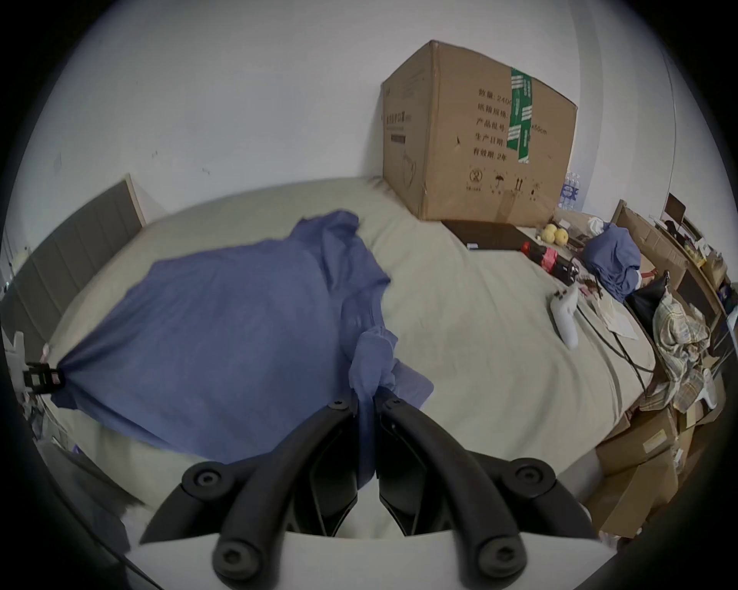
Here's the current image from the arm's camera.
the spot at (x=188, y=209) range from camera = 85 cm
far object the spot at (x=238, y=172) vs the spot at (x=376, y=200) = the spot at (x=238, y=172)
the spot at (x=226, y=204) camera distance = 77 cm
